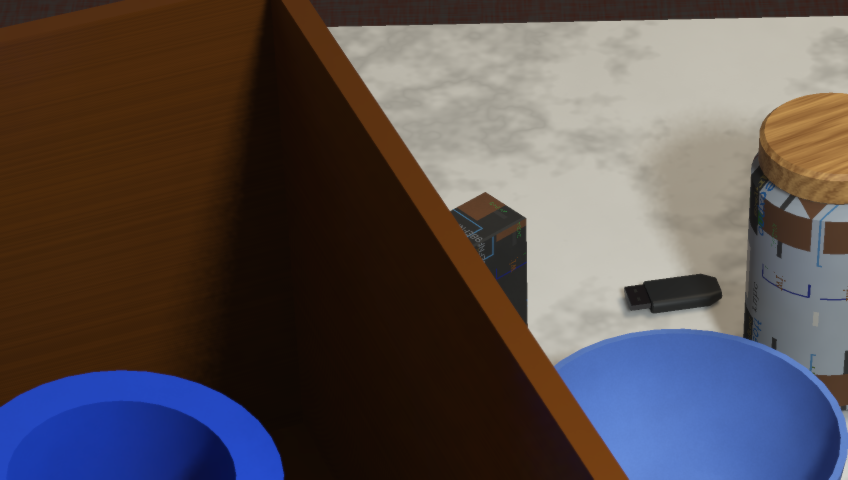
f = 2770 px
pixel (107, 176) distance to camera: 1059 millimetres.
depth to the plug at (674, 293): 1222 millimetres.
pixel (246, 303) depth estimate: 1119 millimetres.
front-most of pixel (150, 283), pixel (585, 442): Pixel (585, 442).
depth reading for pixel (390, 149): 946 millimetres.
